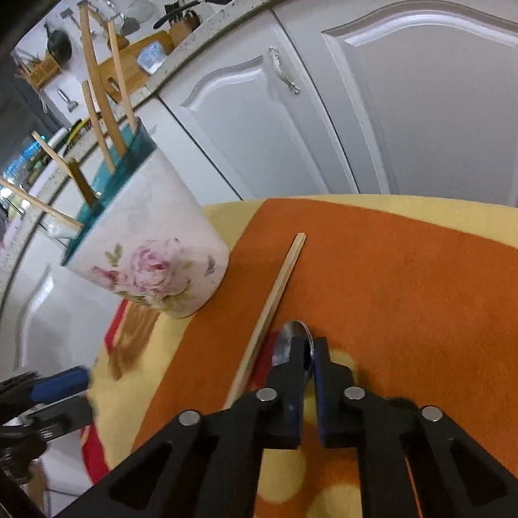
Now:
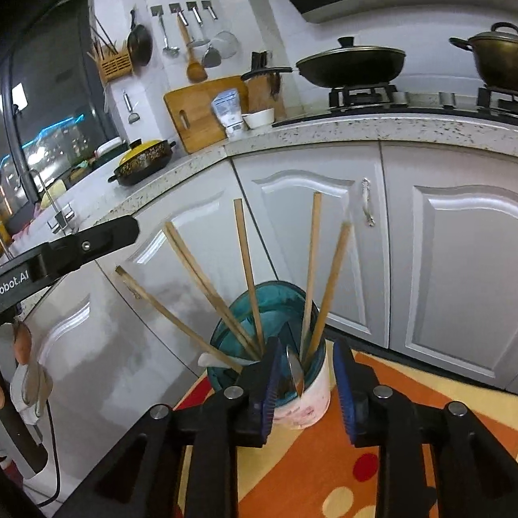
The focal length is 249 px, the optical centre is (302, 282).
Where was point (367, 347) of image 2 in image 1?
hidden
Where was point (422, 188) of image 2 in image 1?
[331, 31]
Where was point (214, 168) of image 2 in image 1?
[141, 108]
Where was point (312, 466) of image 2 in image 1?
[199, 368]
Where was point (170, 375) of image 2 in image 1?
hidden
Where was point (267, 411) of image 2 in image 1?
on the gripper
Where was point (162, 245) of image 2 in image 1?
hidden
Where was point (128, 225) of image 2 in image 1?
moved
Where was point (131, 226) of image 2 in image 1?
moved
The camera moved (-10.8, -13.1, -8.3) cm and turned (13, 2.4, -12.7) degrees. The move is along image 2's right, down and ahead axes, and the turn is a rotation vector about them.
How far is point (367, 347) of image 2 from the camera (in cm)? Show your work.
Same point in image 1: hidden, so can't triangulate
Estimated depth ≈ 85.3 cm
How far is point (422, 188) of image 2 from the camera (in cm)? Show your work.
Same point in image 1: (331, 31)
Lens distortion: too large to triangulate
Estimated depth ≈ 38.7 cm
